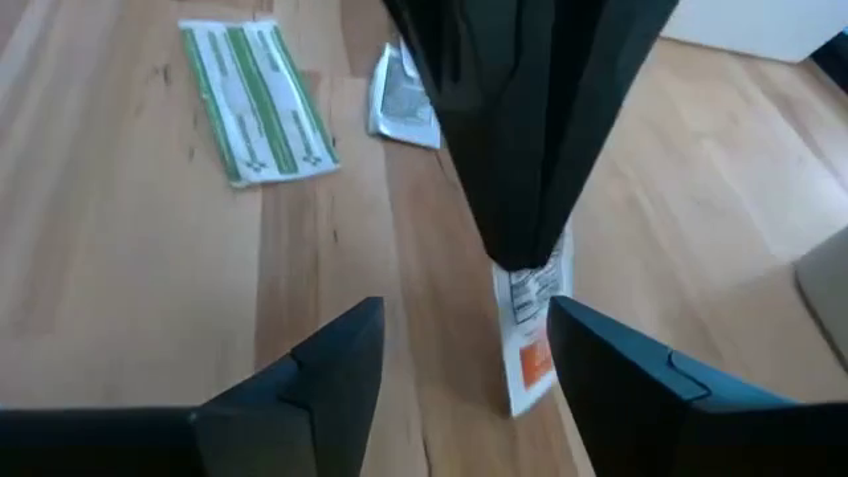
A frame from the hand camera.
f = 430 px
Q: Scanning the photo from left to right, which object comes up first: the white packet near (402, 98) or the pale green strip near (255, 98)?
A: The pale green strip.
Q: In the camera image, which way does the gripper travel when it goes straight from the white packet near (402, 98) over to the pale green strip near (255, 98): left or right?
A: Left.
